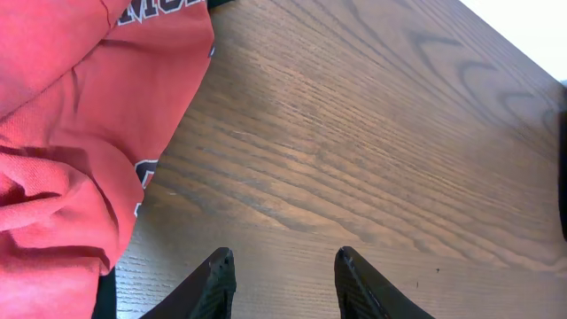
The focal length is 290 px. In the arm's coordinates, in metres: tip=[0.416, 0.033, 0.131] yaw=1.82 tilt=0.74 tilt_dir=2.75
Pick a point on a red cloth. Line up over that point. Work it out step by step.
Red cloth: pixel (101, 76)
Going straight down, the gripper lands at: (195, 222)
Offset right in the image ~ -0.066 m
Offset up in the image ~ 0.091 m
Image right, in the arm's axes = (cos(yaw), sin(yaw)) = (cos(1.82), sin(1.82)) = (-0.247, 0.969)
Image up, in the arm's axes = (-sin(yaw), cos(yaw)) = (-0.969, -0.247)
Move = offset right * image right + offset up * image up = -0.066 * (-0.247, 0.969) + 0.091 * (-0.969, -0.247) = (-0.072, -0.086) m
Goal = tip + move = (0.416, 0.033) + (-0.072, -0.086) = (0.344, -0.053) m
Length of the move = sqrt((-0.072)**2 + (-0.086)**2) = 0.112 m
Lined up already (within 0.02 m)? 0.112 >= 0.02, so no
